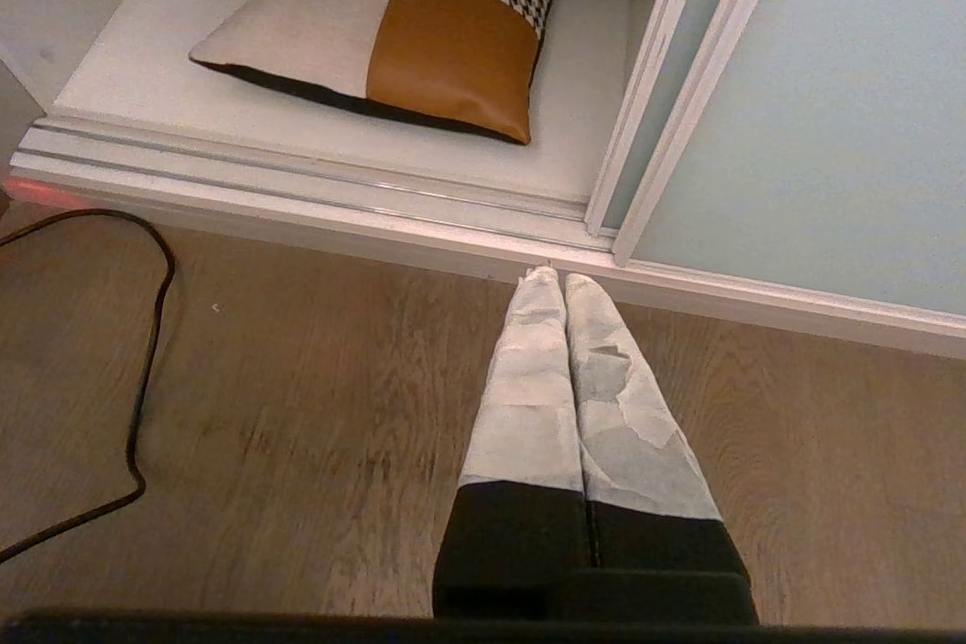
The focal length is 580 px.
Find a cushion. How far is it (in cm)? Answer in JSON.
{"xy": [407, 56], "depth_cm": 72.4}
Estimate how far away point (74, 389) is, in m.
0.70
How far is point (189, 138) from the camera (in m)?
0.78
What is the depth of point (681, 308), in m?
0.82
